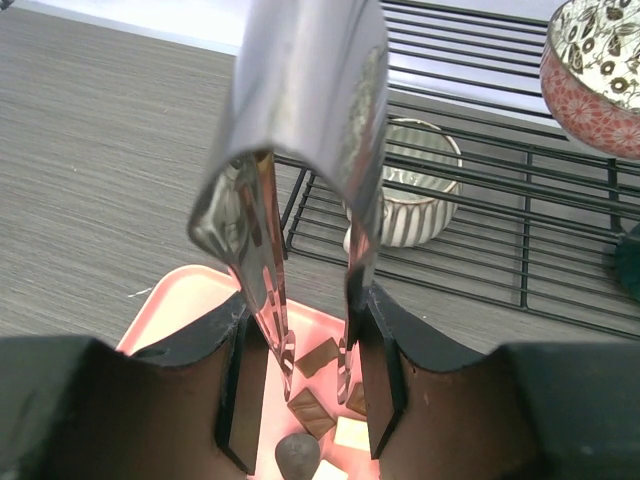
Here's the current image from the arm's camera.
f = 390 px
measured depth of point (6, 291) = 35.5 cm
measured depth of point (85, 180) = 41.4 cm
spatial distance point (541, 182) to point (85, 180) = 47.8 cm
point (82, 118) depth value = 45.8 cm
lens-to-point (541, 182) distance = 39.9 cm
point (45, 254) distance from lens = 37.2 cm
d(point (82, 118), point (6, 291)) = 21.7 cm
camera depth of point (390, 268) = 35.8 cm
